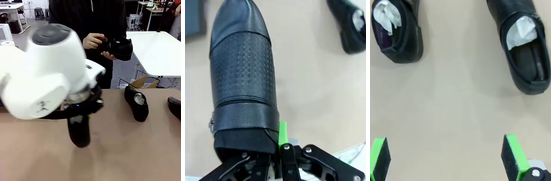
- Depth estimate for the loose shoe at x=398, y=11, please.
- Around 36.2 cm.
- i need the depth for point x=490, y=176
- Point x=490, y=176 sits about 42.6 cm away.
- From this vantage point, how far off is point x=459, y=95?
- About 43.1 cm from the camera.
